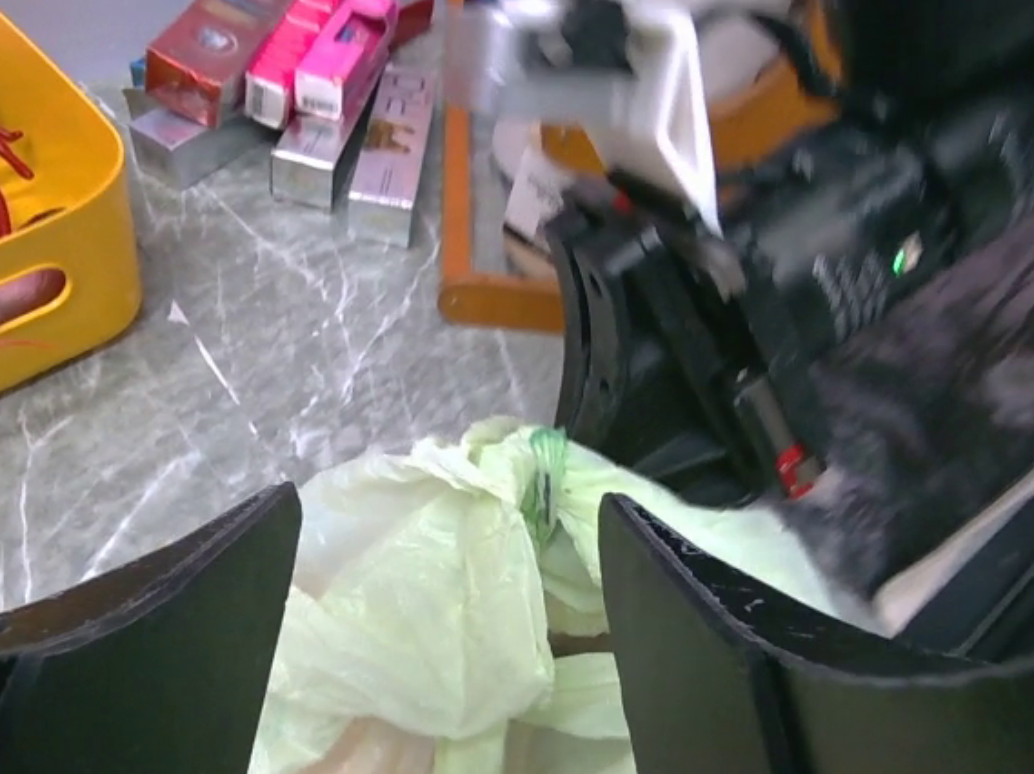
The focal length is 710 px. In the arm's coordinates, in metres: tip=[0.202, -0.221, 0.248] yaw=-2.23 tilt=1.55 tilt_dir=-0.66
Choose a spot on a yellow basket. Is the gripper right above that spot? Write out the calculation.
Yellow basket: pixel (71, 148)
Spot straight below the gripper: (406, 636)
Offset right in the image ≈ -0.231 m
Offset up in the image ≈ 0.329 m
Image right, in the arm's axes = (cos(yaw), sin(yaw)) = (cos(-2.23), sin(-2.23)) = (-0.612, -0.790)
Image up, in the arm's axes = (-sin(yaw), cos(yaw)) = (0.790, -0.612)
Move = offset right × image right + offset up × image up = -0.231 × (-0.612, -0.790) + 0.329 × (0.790, -0.612) = (0.401, -0.019) m
New position = tip + move = (0.202, -0.221) + (0.401, -0.019) = (0.603, -0.240) m
Distance to move = √(0.401² + (-0.019)²) = 0.401 m
Lined up (within 0.02 m)? 0.401 ≥ 0.02, so no
